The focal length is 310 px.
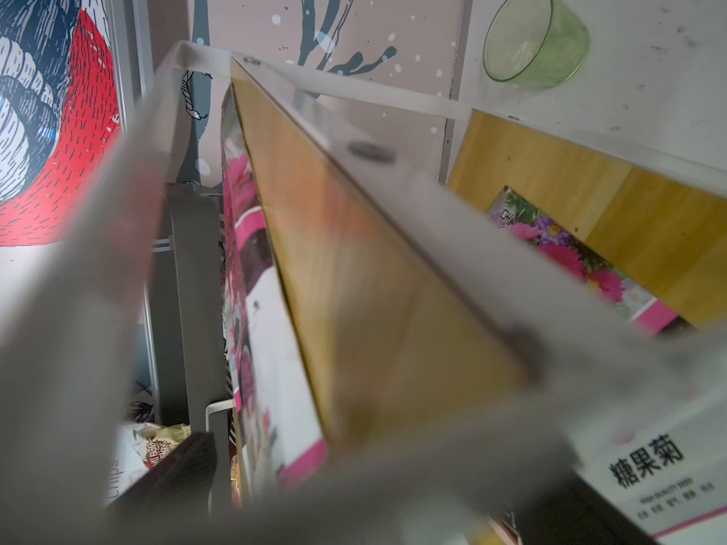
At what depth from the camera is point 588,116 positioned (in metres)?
0.32

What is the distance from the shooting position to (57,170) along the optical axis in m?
0.35

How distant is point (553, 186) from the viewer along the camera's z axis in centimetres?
19.1

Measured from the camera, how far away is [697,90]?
0.25 metres

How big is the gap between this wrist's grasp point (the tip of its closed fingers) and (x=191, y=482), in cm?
4.7

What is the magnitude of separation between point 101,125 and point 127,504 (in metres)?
0.45

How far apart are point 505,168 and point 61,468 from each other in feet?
0.83

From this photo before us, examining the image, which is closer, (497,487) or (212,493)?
(497,487)

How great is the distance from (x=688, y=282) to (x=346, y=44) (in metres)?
0.48

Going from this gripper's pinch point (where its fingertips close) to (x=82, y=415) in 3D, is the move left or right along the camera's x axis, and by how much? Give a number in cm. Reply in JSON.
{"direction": "left", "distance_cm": 5.2}

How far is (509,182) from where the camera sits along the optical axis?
0.22 meters

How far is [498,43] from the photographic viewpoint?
1.046 ft

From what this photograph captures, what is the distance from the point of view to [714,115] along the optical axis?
24.1 cm

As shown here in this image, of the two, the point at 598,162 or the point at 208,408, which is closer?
the point at 598,162

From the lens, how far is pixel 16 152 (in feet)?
1.08

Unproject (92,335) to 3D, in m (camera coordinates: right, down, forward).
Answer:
(-0.060, 0.013, 0.065)

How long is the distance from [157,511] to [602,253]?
210 mm

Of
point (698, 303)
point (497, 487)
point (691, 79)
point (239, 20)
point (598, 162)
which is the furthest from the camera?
point (239, 20)

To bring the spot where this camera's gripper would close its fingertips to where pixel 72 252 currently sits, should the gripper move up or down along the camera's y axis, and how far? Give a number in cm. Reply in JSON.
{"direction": "up", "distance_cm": 5.4}

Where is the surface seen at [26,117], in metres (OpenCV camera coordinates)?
(-0.375, -0.160, 0.325)

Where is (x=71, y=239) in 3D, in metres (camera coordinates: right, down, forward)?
(-0.072, -0.008, 0.072)

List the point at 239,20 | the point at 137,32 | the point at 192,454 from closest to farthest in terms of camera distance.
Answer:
the point at 192,454, the point at 137,32, the point at 239,20

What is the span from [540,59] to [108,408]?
378 mm

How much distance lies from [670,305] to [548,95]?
0.30 meters

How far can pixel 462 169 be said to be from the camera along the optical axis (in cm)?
26.6

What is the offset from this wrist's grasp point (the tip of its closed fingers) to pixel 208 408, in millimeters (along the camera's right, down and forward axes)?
(-163, 86, 226)

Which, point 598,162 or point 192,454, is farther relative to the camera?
point 598,162
